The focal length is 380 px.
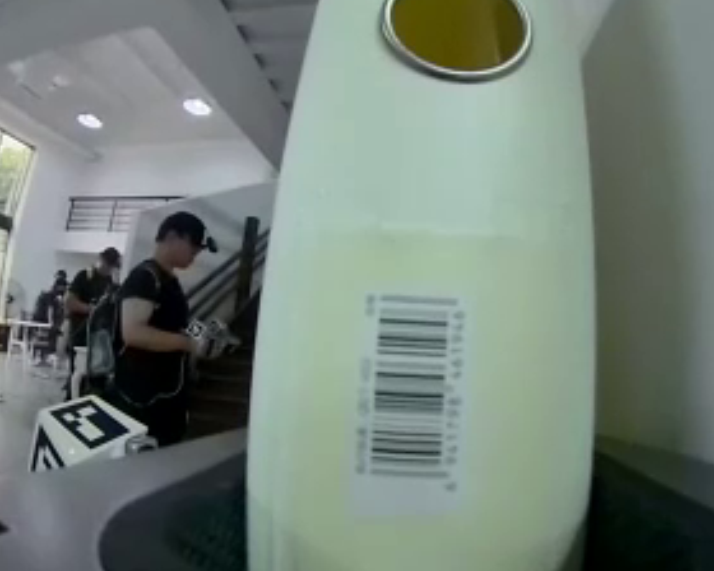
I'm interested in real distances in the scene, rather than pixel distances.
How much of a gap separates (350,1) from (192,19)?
6.349 feet

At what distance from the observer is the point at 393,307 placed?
0.237 feet

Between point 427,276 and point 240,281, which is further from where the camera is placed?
point 240,281

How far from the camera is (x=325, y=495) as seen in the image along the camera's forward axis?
0.072 metres

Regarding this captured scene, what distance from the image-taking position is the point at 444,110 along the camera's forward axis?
76mm

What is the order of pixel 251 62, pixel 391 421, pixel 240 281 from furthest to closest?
pixel 240 281 → pixel 251 62 → pixel 391 421

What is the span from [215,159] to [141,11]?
6372 millimetres

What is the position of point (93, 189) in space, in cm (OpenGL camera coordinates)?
(-600.9, 197.7, -800.5)

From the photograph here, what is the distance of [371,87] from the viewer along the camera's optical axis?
7.8cm

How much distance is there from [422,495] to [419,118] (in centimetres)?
7.6

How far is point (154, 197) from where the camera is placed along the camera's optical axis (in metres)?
7.499

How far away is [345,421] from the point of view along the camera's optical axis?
7.1 cm

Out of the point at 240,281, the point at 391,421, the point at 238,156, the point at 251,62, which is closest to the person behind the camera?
the point at 391,421

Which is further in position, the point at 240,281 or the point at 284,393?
the point at 240,281

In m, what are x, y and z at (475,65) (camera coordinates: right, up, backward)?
(0.025, 0.049, -0.074)

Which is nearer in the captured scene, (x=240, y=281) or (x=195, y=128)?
(x=240, y=281)

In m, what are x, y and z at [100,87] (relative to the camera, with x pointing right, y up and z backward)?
(-5.023, 3.541, -6.355)

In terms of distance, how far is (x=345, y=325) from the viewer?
73mm

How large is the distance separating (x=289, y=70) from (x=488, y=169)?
248.2 centimetres

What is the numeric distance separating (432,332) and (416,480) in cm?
2.8

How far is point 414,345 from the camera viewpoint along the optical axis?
0.070 m

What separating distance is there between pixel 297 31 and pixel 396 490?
2244mm

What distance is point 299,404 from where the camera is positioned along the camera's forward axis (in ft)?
0.241
